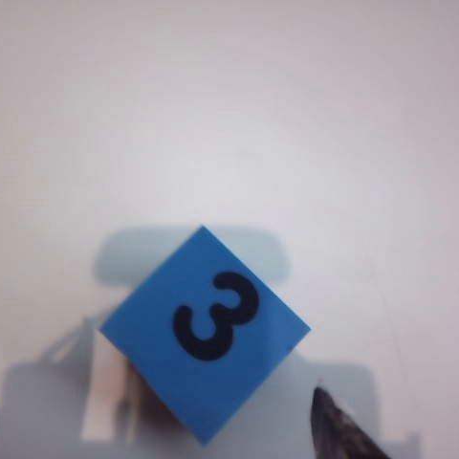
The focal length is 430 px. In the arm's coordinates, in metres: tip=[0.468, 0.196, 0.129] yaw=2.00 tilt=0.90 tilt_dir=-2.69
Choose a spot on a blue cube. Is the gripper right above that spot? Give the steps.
Blue cube: pixel (207, 332)
Spot straight below the gripper: (167, 394)
Gap right in the image ≈ 0.012 m
Gap up in the image ≈ 0.020 m
Image right, in the arm's axes = (cos(yaw), sin(yaw)) = (cos(2.00), sin(2.00)) = (-0.416, 0.909)
Image up, in the arm's axes = (-sin(yaw), cos(yaw)) = (-0.909, -0.416)
Move = gap right × image right + gap up × image up = 0.012 × (-0.416, 0.909) + 0.020 × (-0.909, -0.416) = (-0.023, 0.003) m
Goal = tip + move = (0.468, 0.196) + (-0.023, 0.003) = (0.445, 0.199) m
Distance to move = √((-0.023)² + 0.003²) = 0.023 m
Lined up (within 0.02 m)? 0.023 ≥ 0.02, so no
